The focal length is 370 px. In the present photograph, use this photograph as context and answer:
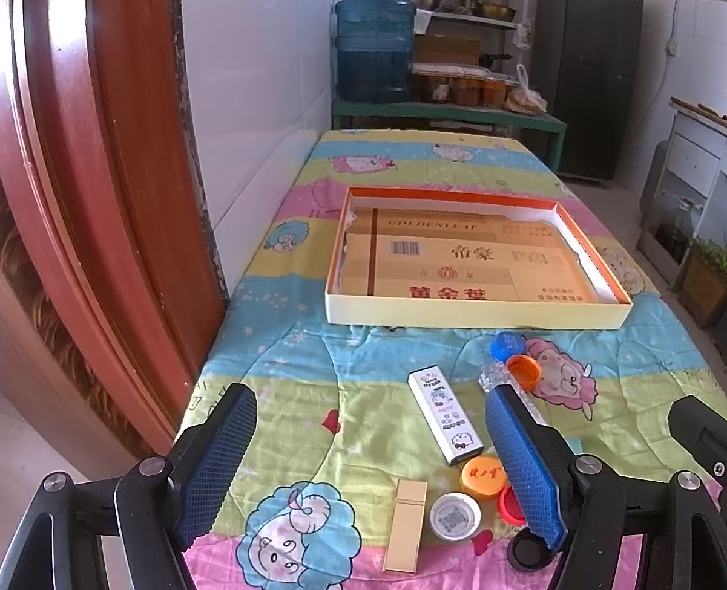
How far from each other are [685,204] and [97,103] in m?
1.876

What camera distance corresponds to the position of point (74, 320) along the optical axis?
25.3cm

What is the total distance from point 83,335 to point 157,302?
106 millimetres

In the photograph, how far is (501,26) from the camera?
5.517 ft

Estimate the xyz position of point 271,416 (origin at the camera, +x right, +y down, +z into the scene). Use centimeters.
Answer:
(-6.7, 8.8, 25.5)

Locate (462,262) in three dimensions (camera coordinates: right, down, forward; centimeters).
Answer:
(10.8, -3.6, 39.8)

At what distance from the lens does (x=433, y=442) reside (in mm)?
243

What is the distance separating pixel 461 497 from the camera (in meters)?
0.198

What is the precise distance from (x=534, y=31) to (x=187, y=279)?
246.1 centimetres

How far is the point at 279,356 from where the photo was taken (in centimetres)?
30.1

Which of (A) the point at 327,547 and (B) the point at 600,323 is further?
(B) the point at 600,323

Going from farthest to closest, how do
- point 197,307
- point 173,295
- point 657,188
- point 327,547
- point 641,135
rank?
point 641,135, point 657,188, point 197,307, point 173,295, point 327,547

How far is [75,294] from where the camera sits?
8.90 inches

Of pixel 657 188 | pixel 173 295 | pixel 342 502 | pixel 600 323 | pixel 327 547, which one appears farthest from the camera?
pixel 657 188

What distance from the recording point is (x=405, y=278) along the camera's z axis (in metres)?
0.378

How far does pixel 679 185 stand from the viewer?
1137mm

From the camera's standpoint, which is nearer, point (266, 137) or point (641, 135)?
point (266, 137)

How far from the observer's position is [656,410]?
0.793 ft

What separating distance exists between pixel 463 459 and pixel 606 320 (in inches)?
8.35

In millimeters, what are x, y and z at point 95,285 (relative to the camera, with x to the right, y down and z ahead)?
(-196, -7, 222)

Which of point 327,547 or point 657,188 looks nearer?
point 327,547

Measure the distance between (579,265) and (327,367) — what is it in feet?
1.075

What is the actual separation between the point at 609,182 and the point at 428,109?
1745 mm
